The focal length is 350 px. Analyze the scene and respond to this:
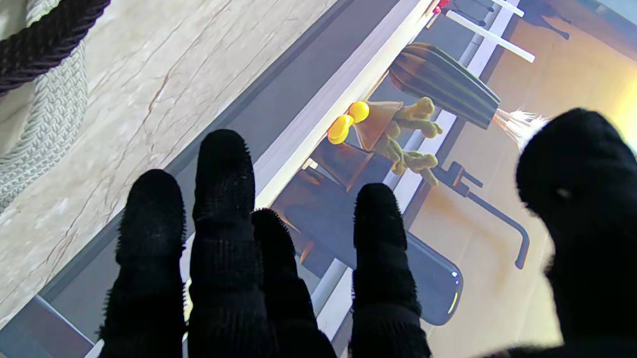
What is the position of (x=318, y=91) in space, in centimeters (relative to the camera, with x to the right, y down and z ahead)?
(-0.1, -13.5, 54.5)

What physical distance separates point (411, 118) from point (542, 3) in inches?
19.73

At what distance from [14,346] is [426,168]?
528mm

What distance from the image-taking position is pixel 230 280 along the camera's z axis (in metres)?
0.08

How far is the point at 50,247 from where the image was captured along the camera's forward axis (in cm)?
30.6

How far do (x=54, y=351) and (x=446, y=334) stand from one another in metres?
0.42

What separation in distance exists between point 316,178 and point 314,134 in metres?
0.07

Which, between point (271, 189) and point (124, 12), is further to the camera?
point (271, 189)

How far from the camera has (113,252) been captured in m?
0.38

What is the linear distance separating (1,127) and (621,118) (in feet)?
2.90

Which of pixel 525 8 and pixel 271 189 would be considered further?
pixel 525 8

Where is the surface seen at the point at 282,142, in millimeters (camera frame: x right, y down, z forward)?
(-51, -51, 490)

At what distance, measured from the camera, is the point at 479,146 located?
0.56 metres

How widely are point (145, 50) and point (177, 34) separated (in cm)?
3.3

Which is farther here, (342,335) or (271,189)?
(271,189)

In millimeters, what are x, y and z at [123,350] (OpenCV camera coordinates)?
(-44, 39, 76)

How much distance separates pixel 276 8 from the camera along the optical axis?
415 mm

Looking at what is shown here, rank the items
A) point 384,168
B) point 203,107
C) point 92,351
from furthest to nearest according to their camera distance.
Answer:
point 384,168
point 203,107
point 92,351

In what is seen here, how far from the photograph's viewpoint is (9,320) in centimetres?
32.6

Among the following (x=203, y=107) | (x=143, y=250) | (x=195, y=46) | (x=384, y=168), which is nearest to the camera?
(x=143, y=250)

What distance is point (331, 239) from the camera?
1.443 feet

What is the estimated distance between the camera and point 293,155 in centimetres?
48.3

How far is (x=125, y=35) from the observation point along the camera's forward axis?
0.701 ft
